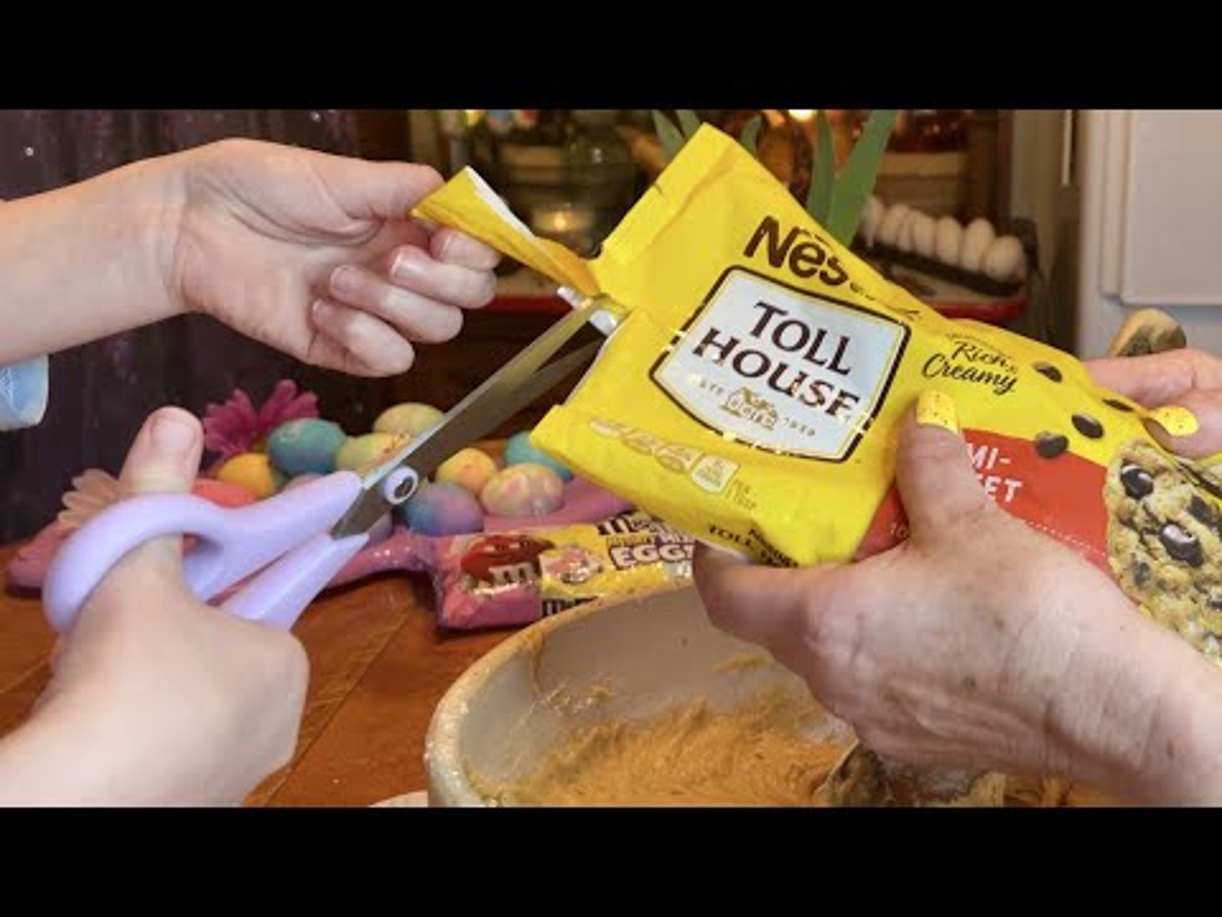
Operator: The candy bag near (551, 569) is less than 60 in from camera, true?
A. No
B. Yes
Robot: B. Yes
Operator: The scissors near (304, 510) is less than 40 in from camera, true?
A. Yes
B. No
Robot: A. Yes
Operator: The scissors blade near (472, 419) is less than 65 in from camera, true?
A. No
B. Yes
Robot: B. Yes
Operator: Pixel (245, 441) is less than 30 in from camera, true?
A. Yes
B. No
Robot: B. No
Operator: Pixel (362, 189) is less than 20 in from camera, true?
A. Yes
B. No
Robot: B. No
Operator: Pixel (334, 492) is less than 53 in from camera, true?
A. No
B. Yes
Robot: B. Yes
